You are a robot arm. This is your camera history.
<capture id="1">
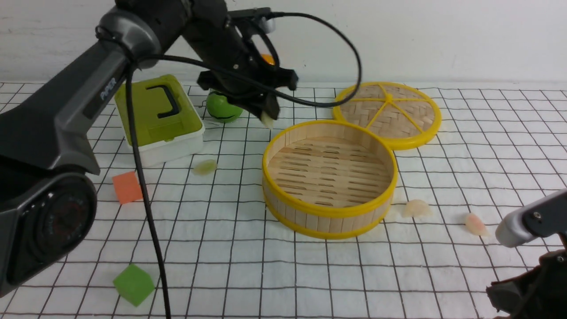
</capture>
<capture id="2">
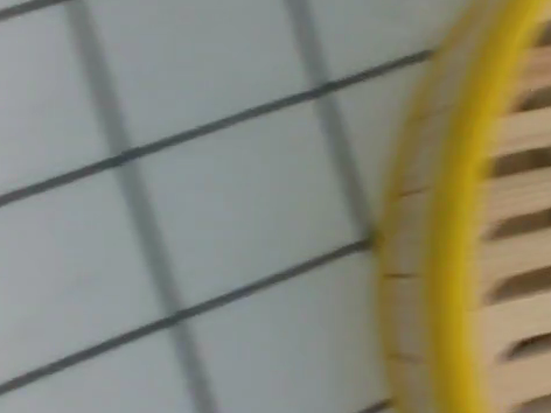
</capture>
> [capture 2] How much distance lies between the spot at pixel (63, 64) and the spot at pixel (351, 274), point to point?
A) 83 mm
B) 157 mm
A) 83 mm
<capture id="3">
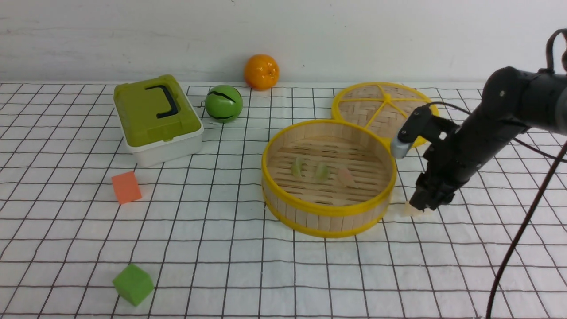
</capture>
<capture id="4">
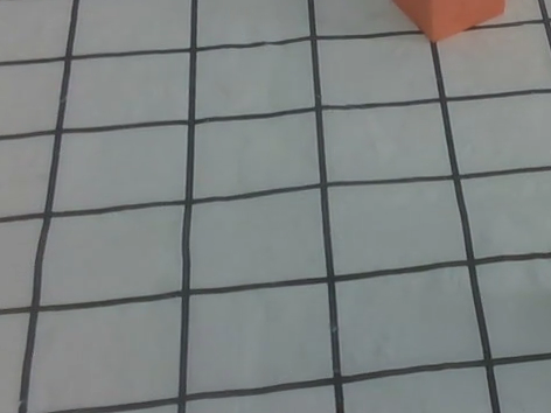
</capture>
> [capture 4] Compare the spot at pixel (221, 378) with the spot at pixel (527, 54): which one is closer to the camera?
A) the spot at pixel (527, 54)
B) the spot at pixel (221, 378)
B) the spot at pixel (221, 378)
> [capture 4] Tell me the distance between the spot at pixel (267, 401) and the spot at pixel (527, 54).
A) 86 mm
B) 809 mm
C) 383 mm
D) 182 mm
D) 182 mm
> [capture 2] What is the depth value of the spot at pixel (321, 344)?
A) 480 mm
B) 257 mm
B) 257 mm
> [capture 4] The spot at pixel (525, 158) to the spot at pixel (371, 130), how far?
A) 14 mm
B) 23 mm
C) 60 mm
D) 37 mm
C) 60 mm
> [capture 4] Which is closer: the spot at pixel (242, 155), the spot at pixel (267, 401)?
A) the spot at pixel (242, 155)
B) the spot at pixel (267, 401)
B) the spot at pixel (267, 401)
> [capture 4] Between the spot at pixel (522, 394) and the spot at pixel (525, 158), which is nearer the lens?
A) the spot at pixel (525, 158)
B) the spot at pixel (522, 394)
B) the spot at pixel (522, 394)
